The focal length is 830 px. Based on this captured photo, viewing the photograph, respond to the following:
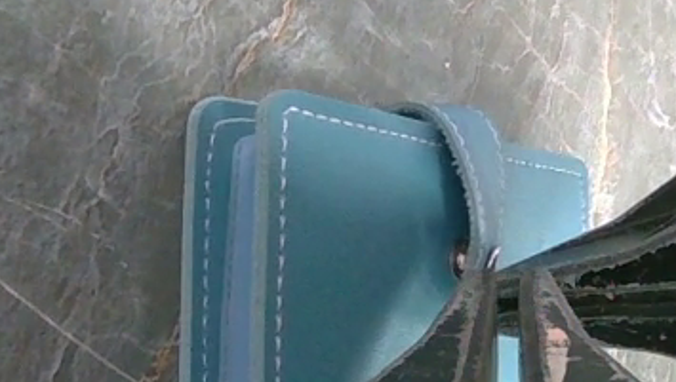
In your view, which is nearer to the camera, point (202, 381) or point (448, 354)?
point (448, 354)

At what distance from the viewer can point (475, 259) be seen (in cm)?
15.3

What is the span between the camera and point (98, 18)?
0.424 feet

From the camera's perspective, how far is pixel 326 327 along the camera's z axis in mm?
137

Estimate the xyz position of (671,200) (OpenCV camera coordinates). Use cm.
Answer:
(6.5, 0.2, 15.2)

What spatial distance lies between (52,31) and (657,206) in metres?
0.108

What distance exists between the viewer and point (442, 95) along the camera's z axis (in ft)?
0.614

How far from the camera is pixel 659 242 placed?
0.127m

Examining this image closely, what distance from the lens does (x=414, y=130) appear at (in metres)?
0.151

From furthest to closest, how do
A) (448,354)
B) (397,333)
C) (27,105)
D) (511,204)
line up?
(511,204), (397,333), (27,105), (448,354)

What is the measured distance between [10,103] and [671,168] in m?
0.229

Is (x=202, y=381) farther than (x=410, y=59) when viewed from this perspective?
No

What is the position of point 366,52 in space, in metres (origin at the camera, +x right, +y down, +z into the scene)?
(0.006, -0.028, 0.169)

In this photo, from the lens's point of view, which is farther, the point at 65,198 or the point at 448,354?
the point at 65,198

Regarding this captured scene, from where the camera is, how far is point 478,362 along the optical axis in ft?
0.325

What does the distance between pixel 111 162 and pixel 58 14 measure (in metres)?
0.022

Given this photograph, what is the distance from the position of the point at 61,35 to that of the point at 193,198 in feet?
0.099

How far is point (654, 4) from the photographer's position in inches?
10.82

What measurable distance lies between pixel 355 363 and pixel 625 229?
5.7 centimetres

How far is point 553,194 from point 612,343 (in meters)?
0.053

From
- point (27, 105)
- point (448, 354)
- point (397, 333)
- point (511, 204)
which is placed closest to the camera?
point (448, 354)

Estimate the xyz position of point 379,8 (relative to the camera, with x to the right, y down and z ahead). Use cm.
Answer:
(0.9, -3.8, 17.2)

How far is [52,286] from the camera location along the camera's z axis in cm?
12.4
